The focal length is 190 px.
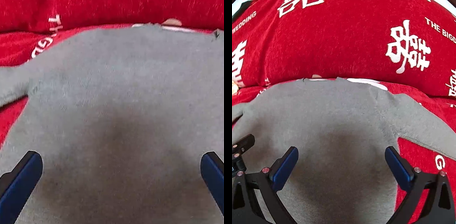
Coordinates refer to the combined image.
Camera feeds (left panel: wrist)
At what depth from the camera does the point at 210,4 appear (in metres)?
0.274

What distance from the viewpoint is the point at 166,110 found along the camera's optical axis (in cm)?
19.3

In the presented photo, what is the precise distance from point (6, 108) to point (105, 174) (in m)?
0.176

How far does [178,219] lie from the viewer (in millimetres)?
128

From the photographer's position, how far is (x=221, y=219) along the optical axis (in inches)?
4.69

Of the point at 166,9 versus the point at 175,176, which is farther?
the point at 166,9

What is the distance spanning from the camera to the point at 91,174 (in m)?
0.160

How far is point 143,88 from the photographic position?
21.6cm

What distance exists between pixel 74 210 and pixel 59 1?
36.7 centimetres

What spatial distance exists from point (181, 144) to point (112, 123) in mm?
70

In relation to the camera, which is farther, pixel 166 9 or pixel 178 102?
pixel 166 9

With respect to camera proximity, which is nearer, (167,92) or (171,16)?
(167,92)

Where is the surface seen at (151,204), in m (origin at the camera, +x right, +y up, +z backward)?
(0.030, -0.075, -0.139)

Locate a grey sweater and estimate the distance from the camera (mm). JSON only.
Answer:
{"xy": [134, 103], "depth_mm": 203}

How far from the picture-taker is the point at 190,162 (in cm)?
15.5

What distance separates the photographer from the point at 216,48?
0.880ft

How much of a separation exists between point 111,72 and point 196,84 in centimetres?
10.7

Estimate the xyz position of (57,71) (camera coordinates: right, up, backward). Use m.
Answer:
(-0.074, 0.054, -0.244)
